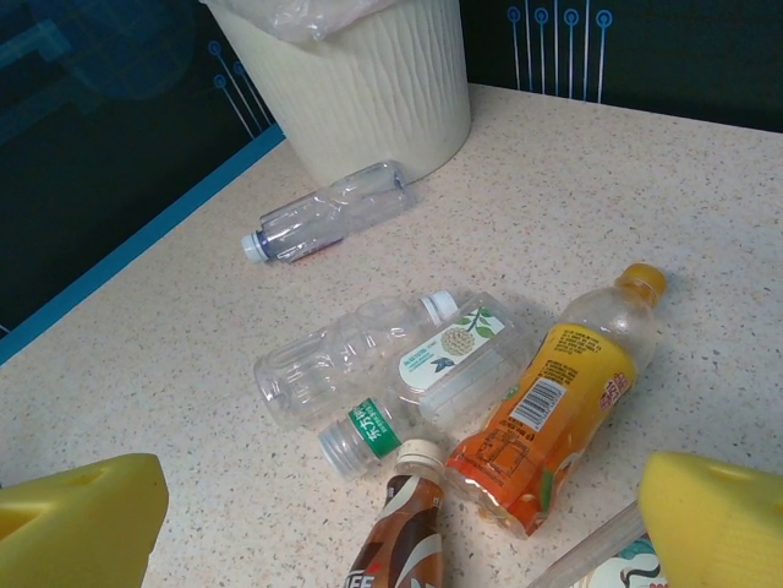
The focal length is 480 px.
Hey, quick one: is the white label @ x=422, y=366 or the brown coffee bottle @ x=400, y=556 closer to the gripper's fingertips?

brown coffee bottle

which way must the orange juice bottle @ x=512, y=466 travel sideways to end up centred in the photo?

left

Judging by the image, which way, down or up, should the brown coffee bottle @ x=400, y=556 go to reach the orange juice bottle @ x=512, y=466?

up

